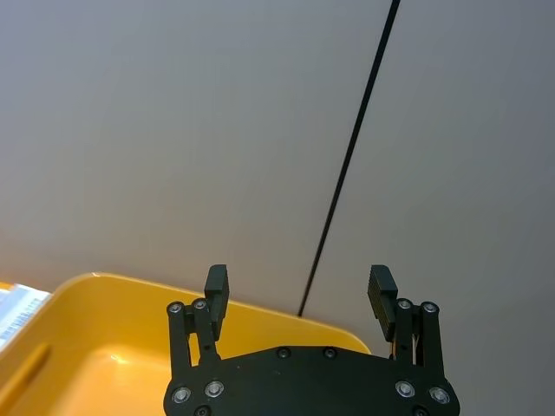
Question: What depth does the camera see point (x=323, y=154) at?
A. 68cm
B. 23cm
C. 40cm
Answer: B

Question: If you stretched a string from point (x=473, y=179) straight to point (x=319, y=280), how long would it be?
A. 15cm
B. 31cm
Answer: A

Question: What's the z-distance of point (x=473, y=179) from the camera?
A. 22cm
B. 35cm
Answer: A

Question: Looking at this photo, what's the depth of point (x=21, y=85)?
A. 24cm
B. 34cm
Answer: A

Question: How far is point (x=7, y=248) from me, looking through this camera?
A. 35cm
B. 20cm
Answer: A

